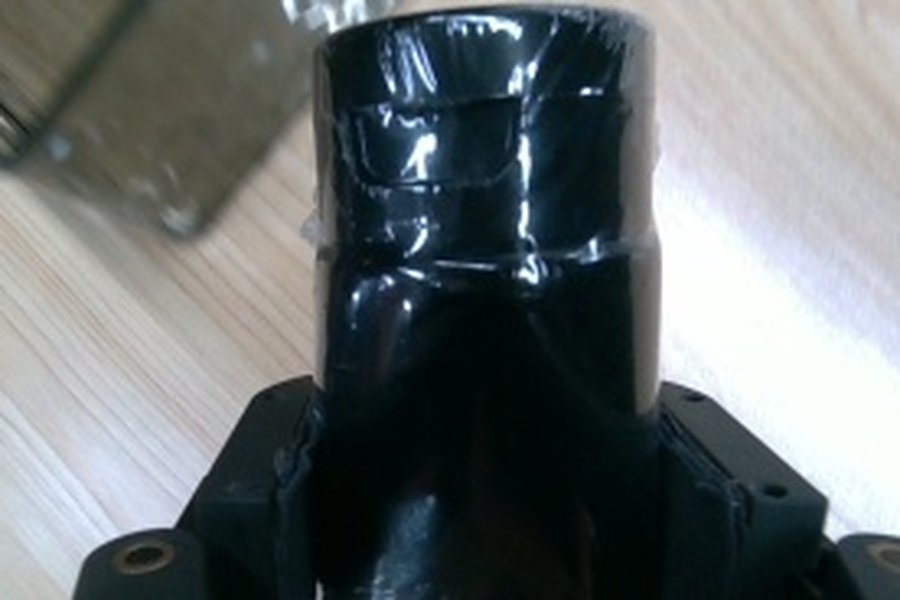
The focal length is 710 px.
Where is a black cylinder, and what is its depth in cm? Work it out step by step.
Pixel: (487, 546)
Edge pixels: (321, 394), (657, 394)
Size in pixels = 657 - 321 = 336 px
Real size ≈ 3.9 cm
Distance = focal length × real size / size in pixels = 710 × 3.9 / 336 = 8.2 cm
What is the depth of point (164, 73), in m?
0.151
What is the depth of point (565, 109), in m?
0.069
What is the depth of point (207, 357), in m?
0.212
